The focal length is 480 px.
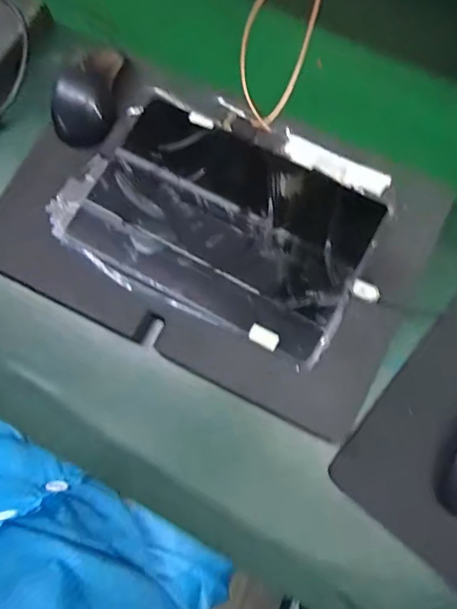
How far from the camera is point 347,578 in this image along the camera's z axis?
15.66 inches

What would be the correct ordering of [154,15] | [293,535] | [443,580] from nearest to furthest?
[443,580] → [293,535] → [154,15]

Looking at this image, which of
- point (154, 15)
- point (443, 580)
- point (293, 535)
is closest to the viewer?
point (443, 580)

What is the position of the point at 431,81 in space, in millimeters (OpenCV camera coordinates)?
(261, -288, 623)

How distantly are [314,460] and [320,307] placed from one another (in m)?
0.154

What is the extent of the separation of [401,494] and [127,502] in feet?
0.954

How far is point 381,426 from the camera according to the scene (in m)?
0.448

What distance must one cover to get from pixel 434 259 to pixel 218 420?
10.12 inches

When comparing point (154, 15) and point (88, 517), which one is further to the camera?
point (154, 15)

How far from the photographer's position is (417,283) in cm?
43.6

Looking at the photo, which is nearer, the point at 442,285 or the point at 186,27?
the point at 442,285

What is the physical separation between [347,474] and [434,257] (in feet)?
0.702

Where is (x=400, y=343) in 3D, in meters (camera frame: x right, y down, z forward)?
(0.155, 0.035, 0.436)

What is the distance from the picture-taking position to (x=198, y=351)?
41.9 centimetres

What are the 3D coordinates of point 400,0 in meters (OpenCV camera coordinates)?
(0.227, -0.404, 0.640)

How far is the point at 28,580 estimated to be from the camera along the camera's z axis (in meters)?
0.306

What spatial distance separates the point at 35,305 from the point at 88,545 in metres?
0.218

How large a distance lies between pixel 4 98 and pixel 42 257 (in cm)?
18.5

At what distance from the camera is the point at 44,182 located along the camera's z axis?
466 millimetres

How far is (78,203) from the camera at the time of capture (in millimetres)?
450

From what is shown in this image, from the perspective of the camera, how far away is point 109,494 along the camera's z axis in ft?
1.699

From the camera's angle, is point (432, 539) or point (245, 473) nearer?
point (432, 539)

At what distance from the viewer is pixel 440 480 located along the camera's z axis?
41.2 cm
